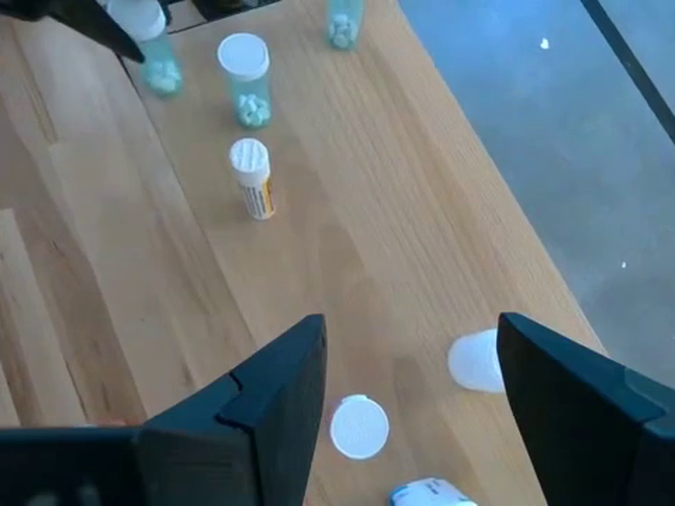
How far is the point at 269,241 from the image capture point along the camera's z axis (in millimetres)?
286

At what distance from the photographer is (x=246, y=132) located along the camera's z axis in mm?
304

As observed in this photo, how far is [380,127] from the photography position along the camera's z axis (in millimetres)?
313

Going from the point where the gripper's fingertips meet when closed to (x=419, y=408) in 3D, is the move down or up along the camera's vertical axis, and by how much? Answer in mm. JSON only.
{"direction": "down", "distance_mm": 73}

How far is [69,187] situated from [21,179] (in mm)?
41

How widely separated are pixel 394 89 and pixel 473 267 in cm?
13.8

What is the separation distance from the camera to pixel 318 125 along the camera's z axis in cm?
30.9

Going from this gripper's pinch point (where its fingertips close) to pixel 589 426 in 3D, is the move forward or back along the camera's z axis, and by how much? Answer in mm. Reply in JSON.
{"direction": "back", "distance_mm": 42}

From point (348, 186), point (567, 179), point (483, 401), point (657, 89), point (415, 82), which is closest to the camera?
point (483, 401)

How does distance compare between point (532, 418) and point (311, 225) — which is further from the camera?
point (311, 225)

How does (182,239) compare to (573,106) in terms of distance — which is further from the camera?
(573,106)

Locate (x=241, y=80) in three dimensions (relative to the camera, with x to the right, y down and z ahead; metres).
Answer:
(-0.052, -0.094, 0.253)

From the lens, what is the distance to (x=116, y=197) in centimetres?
43.6

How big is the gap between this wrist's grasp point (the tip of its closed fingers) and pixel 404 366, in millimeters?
173

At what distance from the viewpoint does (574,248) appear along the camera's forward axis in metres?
1.371

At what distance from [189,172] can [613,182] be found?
60.73 inches

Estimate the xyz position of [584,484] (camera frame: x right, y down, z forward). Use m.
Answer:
(0.039, 0.036, 0.068)

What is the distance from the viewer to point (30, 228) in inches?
16.66

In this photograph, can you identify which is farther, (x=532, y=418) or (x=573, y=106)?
(x=573, y=106)

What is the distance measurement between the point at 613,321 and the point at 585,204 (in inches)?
14.93

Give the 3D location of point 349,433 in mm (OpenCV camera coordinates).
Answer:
(6, 80, 202)

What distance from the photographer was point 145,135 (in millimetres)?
454

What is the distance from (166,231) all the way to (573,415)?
0.413m

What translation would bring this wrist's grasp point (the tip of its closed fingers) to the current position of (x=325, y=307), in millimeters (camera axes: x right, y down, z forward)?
(-26, 14, 170)

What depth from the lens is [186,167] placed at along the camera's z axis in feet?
0.965

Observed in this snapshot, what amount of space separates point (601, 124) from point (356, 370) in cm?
159.8

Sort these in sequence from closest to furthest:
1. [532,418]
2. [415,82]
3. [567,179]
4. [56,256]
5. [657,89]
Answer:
1. [532,418]
2. [415,82]
3. [56,256]
4. [567,179]
5. [657,89]
